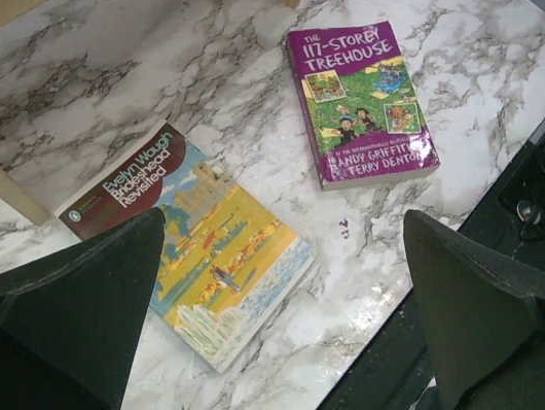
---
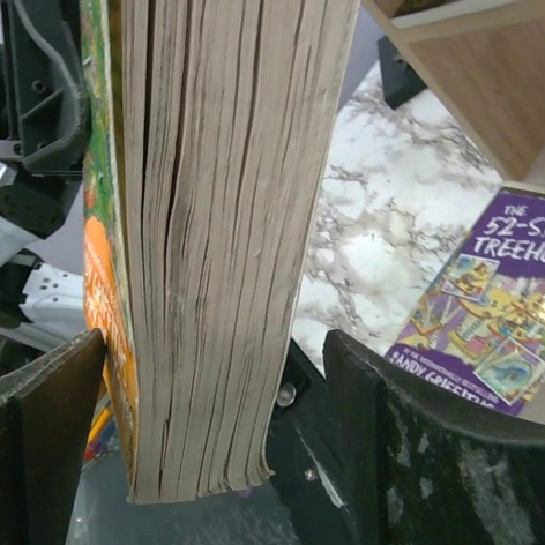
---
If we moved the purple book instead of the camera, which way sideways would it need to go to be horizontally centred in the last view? Left
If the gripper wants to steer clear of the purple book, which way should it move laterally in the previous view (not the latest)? Left
